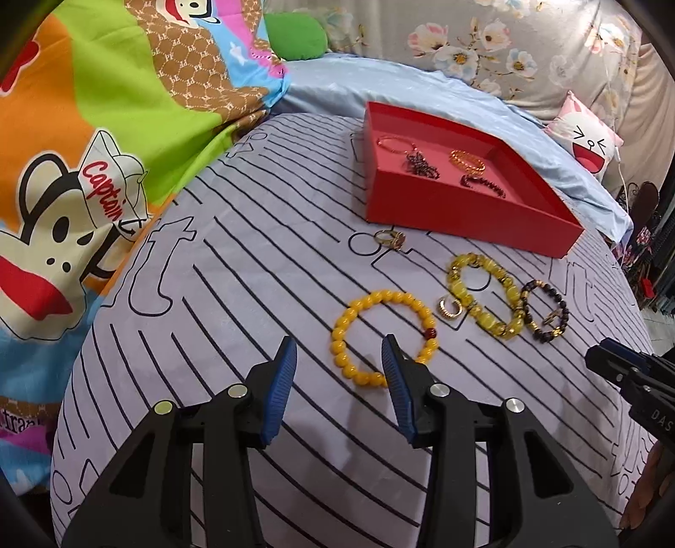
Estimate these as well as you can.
Q: Which of the surface at (485,125) or the surface at (290,373) is the shorter distance from the camera?
A: The surface at (290,373)
Q: the depth at the surface at (323,305) (mm)?
A: 156 mm
Q: Is the surface at (229,319) further away from the camera than the surface at (348,149)? Reply YES or NO.
A: NO
Q: What is the distance between the camera and the surface at (263,221) (mm)?
A: 195 mm
Q: Give me the depth of the surface at (257,459). (in mm)
A: 96 mm
